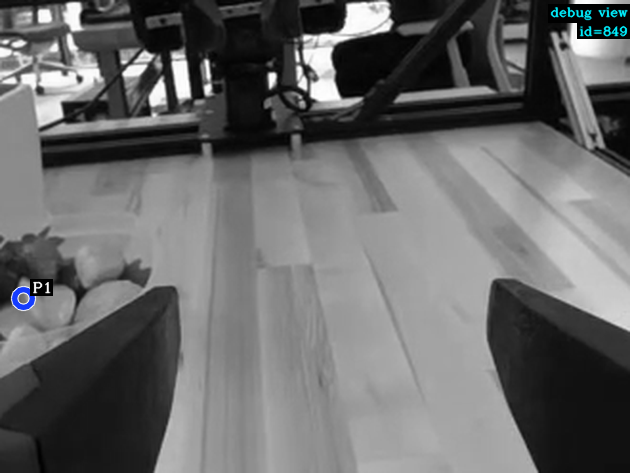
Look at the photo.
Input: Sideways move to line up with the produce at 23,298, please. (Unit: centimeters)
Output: left 16.4 centimetres
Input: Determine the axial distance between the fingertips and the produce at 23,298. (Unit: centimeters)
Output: 23.9 centimetres
